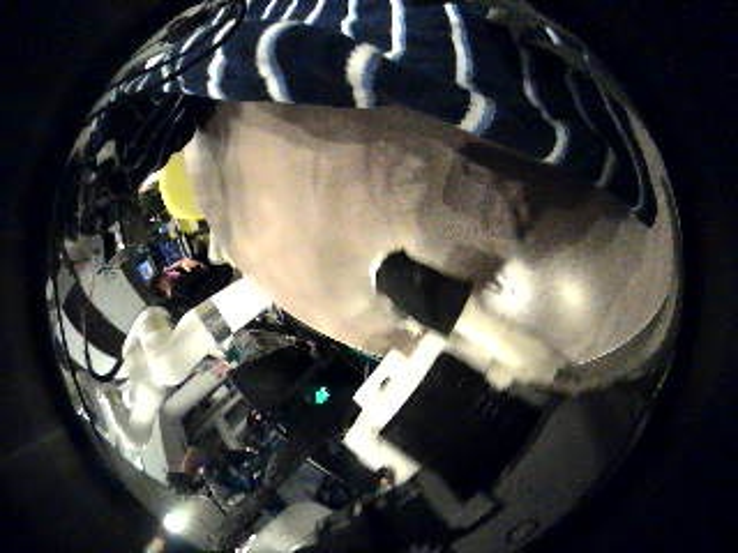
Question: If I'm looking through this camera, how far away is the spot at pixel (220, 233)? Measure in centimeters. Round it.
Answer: roughly 26 centimeters

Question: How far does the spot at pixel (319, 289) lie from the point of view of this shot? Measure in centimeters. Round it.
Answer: roughly 16 centimeters

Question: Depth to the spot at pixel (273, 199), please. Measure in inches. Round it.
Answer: roughly 5 inches

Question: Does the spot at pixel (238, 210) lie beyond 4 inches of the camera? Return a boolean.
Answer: true

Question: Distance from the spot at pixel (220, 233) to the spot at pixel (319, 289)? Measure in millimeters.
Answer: roughly 253 millimeters

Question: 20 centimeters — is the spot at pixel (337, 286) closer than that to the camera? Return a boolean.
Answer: true

